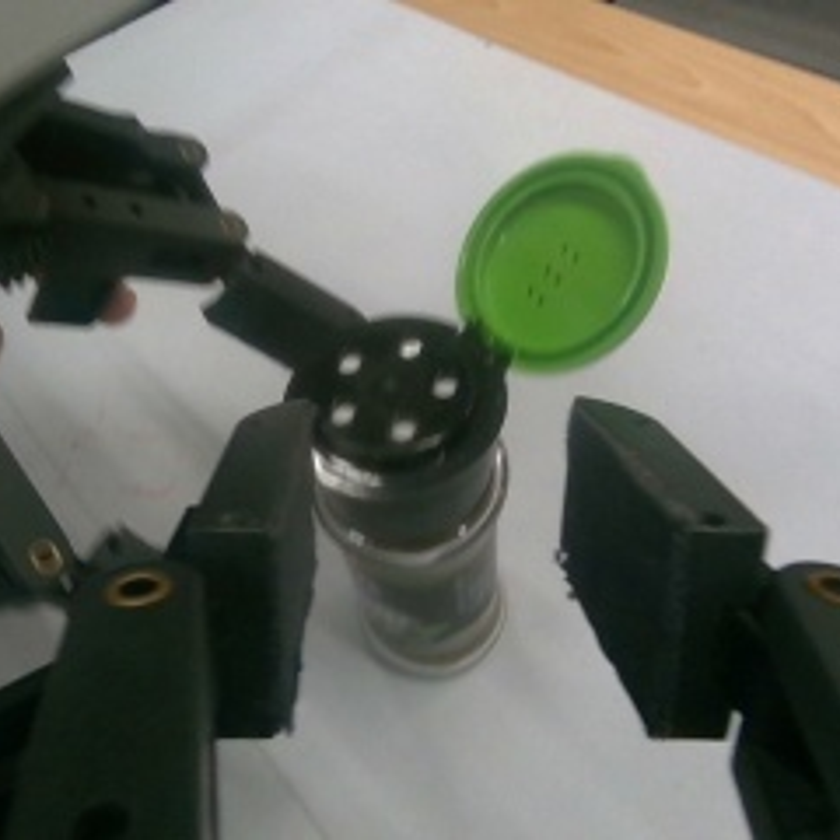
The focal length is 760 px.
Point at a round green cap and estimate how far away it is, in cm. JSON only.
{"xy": [561, 264], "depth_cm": 13.7}
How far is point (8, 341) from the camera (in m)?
0.312
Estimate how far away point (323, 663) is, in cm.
21.5
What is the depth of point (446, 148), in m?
0.345
